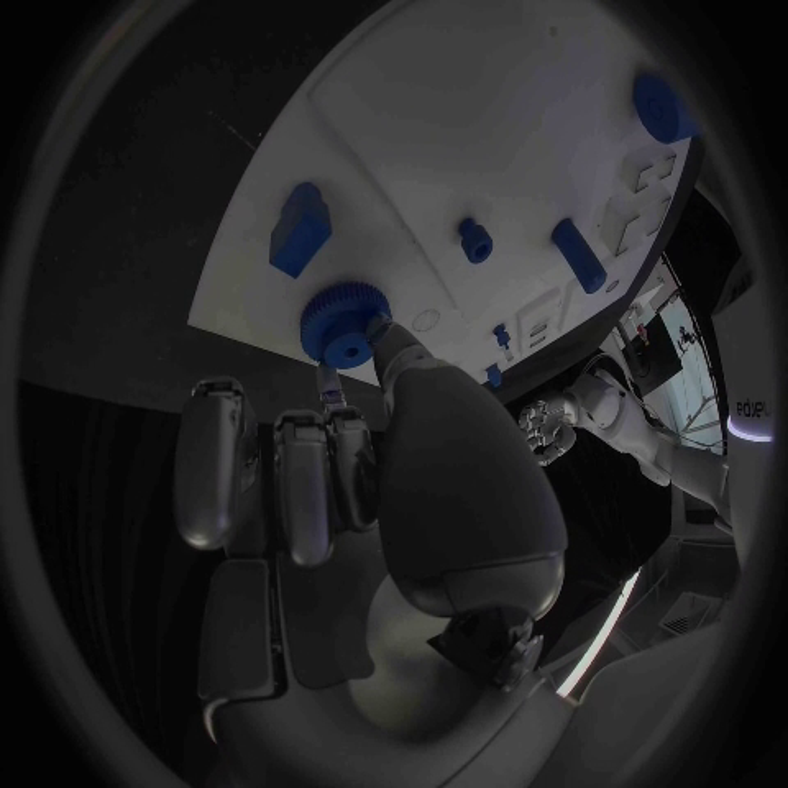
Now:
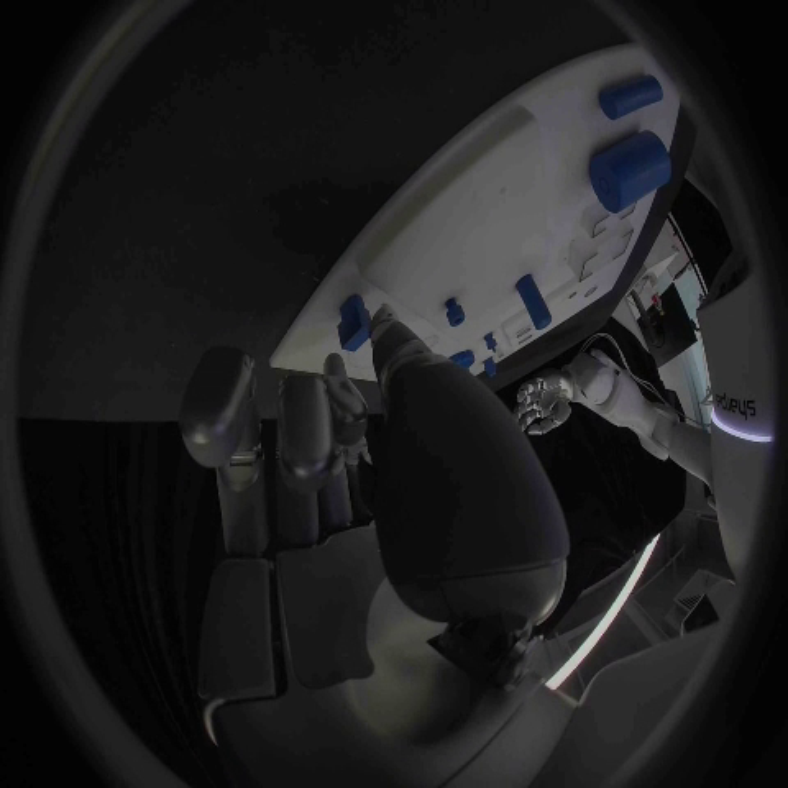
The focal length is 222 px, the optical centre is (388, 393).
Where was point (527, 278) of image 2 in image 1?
[568, 223]
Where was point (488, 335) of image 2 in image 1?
[499, 327]
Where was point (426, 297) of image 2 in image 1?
[436, 203]
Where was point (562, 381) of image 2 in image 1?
[566, 404]
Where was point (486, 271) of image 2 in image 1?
[525, 189]
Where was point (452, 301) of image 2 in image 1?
[473, 221]
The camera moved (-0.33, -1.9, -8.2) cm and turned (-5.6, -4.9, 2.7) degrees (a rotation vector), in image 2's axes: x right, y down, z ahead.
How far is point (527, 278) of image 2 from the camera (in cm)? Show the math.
Match in image 1: (568, 223)
Lens distortion: too large to triangulate
Depth by eye ~ 15.8 cm
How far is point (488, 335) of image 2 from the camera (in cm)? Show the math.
Match in image 1: (499, 327)
Lens distortion: too large to triangulate
Depth by eye ~ 27.6 cm
